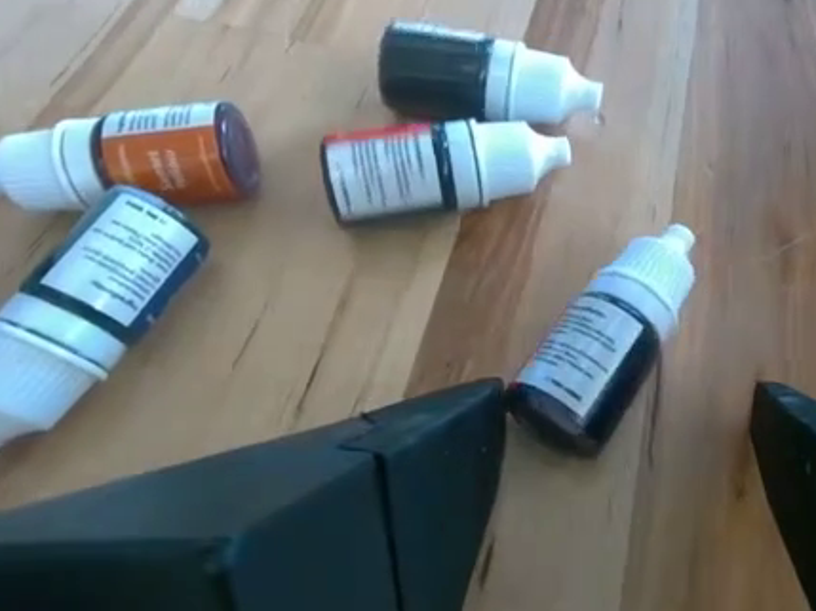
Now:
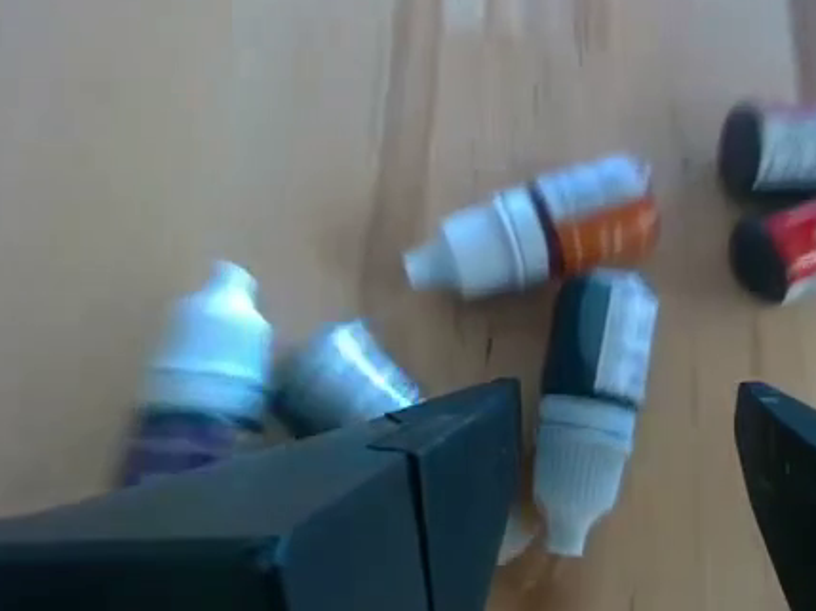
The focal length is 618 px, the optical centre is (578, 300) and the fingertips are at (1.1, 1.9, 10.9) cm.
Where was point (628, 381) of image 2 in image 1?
[83, 284]
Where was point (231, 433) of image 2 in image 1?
out of view
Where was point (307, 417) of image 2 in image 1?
out of view
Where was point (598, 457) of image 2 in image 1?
[7, 353]
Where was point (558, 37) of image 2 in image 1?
[277, 28]
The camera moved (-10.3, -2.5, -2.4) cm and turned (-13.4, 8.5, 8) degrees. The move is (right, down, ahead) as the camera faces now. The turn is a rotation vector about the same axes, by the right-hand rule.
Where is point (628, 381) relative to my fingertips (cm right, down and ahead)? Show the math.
Same point in image 1: (83, 284)
Lens distortion: small
Without the rotation = (83, 284) rotated by (13.4, -8.5, -8) degrees = (-111, 212)
Shift in x = -111 - 628 = -739 px
Pixels from centre = -111 - 578 = -689 px
Depth = (focal length * move right - pixels from centre * move ahead) / shift = (618 * (-10.3) - (-689) * (-2.4)) / (-739) = (-6365.4 - 1653.6) / (-739) = -8019 / (-739) = 10.9 cm
Right of the camera = (x - centre x) * depth / focal length = (628 - 578) * 10.9 / 618 = 0.9 cm
Down from the camera = (y - centre y) * depth / focal length = (381 - 300) * 10.9 / 618 = 1.4 cm
From the fingertips = (right, down, depth) - fingertips = (0.9, 1.4, 10.9) - (1.1, 1.9, 10.9) = (-0.2, -0.5, 0.0) cm
Between the fingers? yes
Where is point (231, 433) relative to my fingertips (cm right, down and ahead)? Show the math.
Same point in image 1: out of view, so can't triangulate
Depth: about 9.6 cm
Right of the camera = (x - centre x) * depth / focal length = (231 - 578) * 9.6 / 618 = -5.4 cm
Down from the camera = (y - centre y) * depth / focal length = (433 - 300) * 9.6 / 618 = 2.1 cm
From the fingertips = (right, down, depth) - fingertips = (-5.4, 2.1, 9.6) - (1.1, 1.9, 10.9) = (-6.5, 0.2, -1.3) cm
Between the fingers? no
